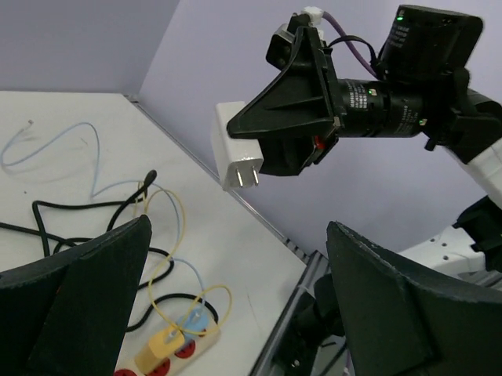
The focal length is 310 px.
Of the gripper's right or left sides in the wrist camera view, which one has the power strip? Left
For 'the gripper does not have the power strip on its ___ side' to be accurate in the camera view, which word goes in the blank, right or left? Right
